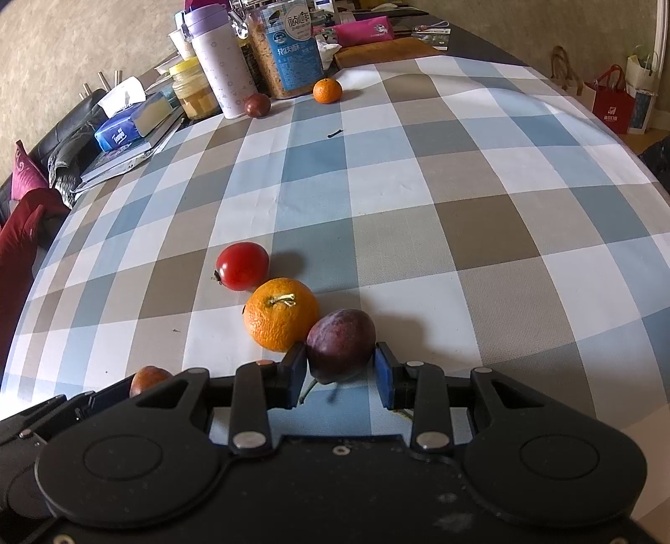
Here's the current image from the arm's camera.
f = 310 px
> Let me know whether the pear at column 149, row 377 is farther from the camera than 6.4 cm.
Yep
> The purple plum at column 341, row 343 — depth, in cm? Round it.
About 13 cm
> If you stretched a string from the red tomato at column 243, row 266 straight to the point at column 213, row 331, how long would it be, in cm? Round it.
About 5 cm
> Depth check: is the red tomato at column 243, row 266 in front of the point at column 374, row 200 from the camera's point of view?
Yep
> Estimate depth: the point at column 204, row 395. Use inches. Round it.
About 3 in
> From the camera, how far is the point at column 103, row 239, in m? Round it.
About 0.32 m
